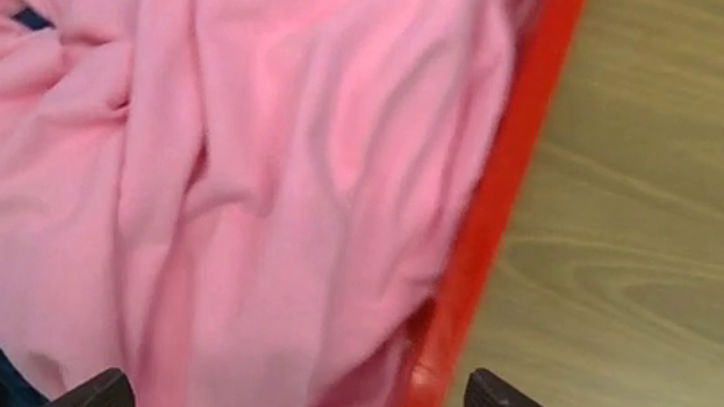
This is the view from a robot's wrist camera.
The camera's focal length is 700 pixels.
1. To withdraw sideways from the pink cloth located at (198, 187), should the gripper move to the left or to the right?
Right
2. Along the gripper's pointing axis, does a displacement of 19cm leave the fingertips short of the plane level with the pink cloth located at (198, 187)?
No
